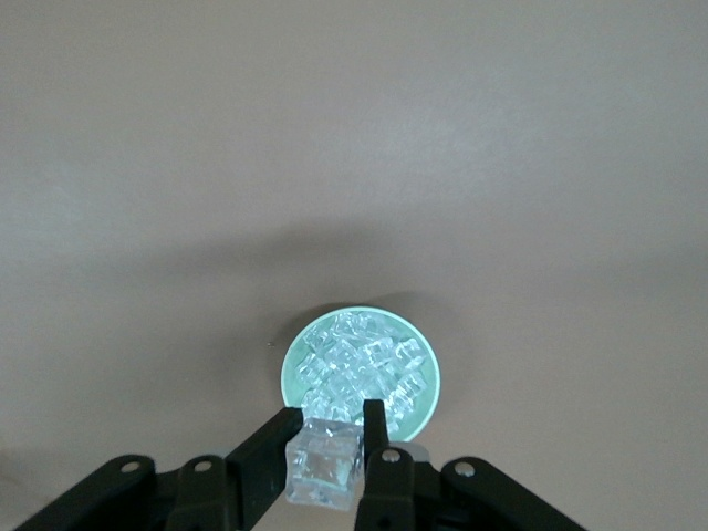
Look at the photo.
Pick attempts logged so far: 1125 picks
[request] As seen in the photo, which lies farther from the camera: the point at column 377, row 464 or the point at column 481, row 41? Tell me briefly.
[reply] The point at column 481, row 41 is more distant.
[request] Please tell me the depth of the point at column 521, row 477 as seen from the camera. No need to be exact. Tell me briefly.
[reply] Its depth is about 0.43 meters.
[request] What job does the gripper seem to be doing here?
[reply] Picking and placing clear cubes
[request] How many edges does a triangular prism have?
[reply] A triangular prism has nine edges.
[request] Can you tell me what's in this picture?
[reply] A black gripper holds a clear cube beside a round, pale green container full of clear, ice-like cubes on a plain grey surface.
[request] Distance of the point at column 571, row 208 from the lens? No need to be exact. Tell me briefly.
[reply] It's 0.38 meters away.
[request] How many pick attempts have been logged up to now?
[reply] So far, 1125 picks have been logged.
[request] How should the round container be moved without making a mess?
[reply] Keep it upright and move it slowly so nothing spills over the rim.
[request] What distance is the ice near column 360, row 366 from the camera at? No need to be exact. Tell me briefly.
[reply] Around 0.37 meters.
